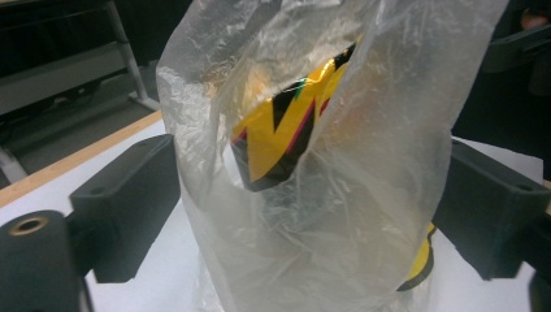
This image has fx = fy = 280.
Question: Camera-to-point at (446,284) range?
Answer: 253 millimeters

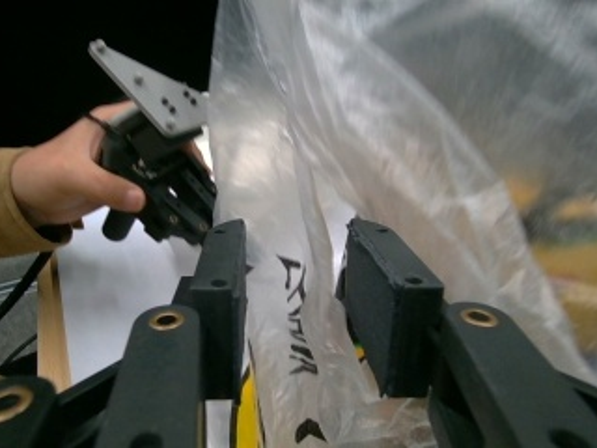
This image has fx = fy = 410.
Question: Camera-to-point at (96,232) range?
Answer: 449 millimeters

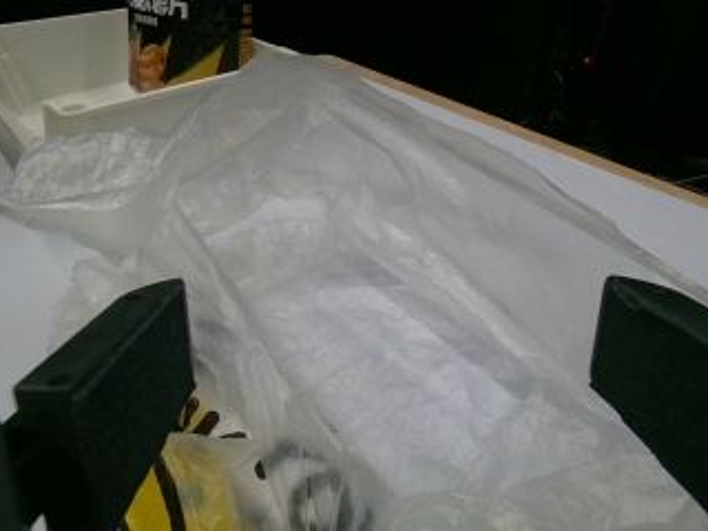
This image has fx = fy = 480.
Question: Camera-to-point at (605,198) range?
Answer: 383 millimeters

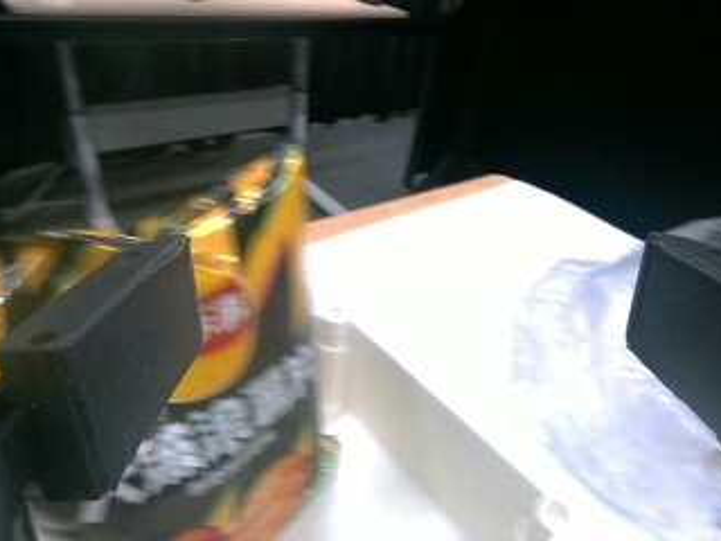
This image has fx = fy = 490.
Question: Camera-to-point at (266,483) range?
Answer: 226 millimeters

